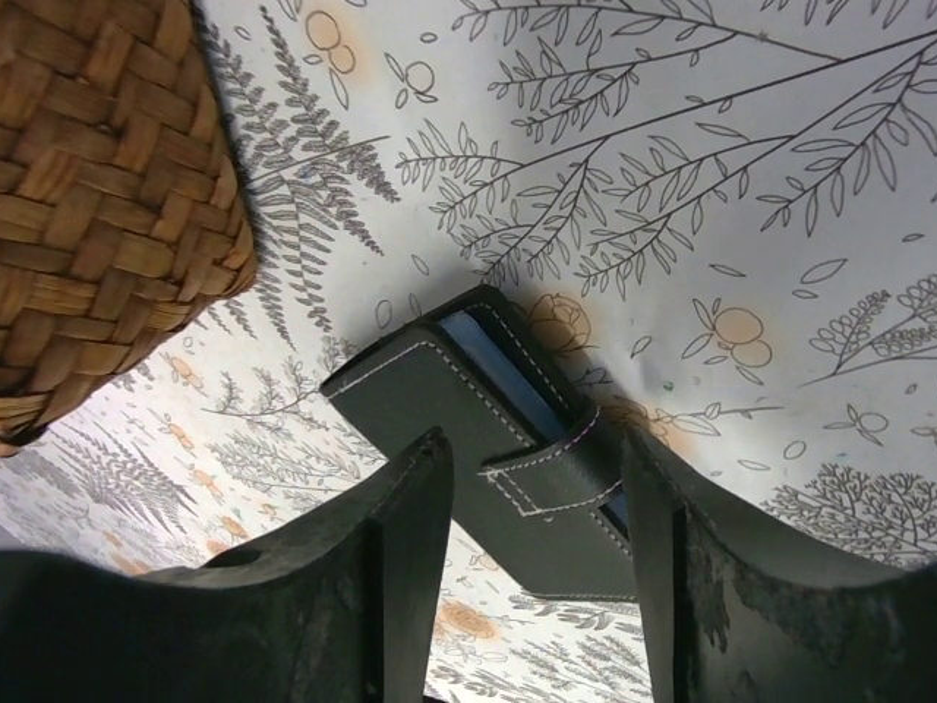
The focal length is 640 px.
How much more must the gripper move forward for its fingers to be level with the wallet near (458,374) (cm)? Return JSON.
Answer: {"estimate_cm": 1.3}
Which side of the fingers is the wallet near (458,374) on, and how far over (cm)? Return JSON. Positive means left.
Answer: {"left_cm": 1.9}
